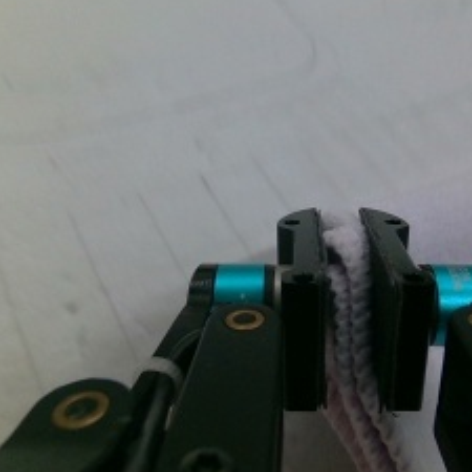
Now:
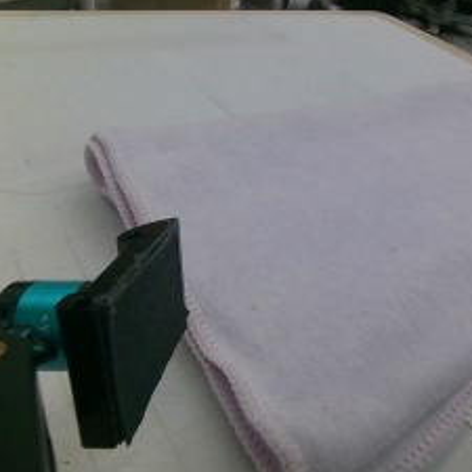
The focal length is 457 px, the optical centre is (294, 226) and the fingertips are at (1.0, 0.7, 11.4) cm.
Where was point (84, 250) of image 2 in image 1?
[99, 242]
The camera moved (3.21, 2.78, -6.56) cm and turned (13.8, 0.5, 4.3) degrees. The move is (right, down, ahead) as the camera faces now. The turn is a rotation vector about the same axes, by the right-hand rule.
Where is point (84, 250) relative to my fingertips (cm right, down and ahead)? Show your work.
In image 1: (99, 242)
Lens distortion: small
Corrected for the turn = (99, 242) rotated by (-13.8, -0.5, -4.3) degrees = (92, 371)
Disparity in y = 371 - 250 = 121 px
Pixels from centre = 371 - 226 = 145 px
Depth = (focal length * move down - pixels from centre * move ahead) / disparity = (457 * 2.78 - 145 * (-6.56)) / 121 = (1270.46 - (-951.2)) / 121 = 2221.66 / 121 = 18.4 cm
Right of the camera = (x - centre x) * depth / focal length = (84 - 294) * 18.4 / 457 = -8.5 cm
Down from the camera = (y - centre y) * depth / focal length = (250 - 226) * 18.4 / 457 = 1.0 cm
Offset = (right, down, depth) - fingertips = (-8.5, 1.0, 18.4) - (1.0, 0.7, 11.4) = (-9.5, 0.3, 7.0) cm
Between the fingers? no
